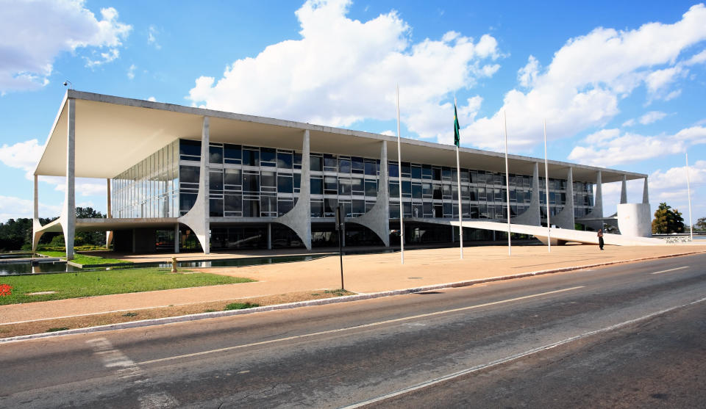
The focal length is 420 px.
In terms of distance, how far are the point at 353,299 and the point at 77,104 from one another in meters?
30.2

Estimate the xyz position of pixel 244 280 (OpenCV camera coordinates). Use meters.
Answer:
(-4.18, 2.95, 16.14)

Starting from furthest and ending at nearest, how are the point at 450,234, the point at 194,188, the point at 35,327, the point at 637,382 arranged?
1. the point at 450,234
2. the point at 194,188
3. the point at 35,327
4. the point at 637,382

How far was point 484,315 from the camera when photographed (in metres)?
8.78

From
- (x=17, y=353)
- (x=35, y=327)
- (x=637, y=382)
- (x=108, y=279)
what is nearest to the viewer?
(x=637, y=382)

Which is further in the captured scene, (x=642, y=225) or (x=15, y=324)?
(x=642, y=225)

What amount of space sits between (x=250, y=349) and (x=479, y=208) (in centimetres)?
6167

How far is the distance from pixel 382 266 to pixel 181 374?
54.8ft

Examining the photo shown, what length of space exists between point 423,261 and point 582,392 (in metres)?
20.3

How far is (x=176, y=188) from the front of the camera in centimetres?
4025

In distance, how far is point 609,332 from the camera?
278 inches

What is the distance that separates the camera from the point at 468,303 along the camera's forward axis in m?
10.4

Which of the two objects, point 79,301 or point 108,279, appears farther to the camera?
point 108,279

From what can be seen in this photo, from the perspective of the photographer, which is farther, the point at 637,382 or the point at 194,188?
the point at 194,188

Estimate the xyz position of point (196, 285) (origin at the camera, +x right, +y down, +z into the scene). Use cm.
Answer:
(-559, 289, 1498)

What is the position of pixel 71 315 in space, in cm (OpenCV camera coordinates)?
(-650, 257, 968)

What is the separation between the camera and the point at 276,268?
73.3ft

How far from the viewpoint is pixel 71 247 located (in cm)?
3222

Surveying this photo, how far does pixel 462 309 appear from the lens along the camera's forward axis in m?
9.56

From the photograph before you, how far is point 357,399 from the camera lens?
448 cm

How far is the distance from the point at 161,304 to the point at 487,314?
26.9ft

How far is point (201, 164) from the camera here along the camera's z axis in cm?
3769

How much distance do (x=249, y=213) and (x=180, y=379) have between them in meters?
39.1
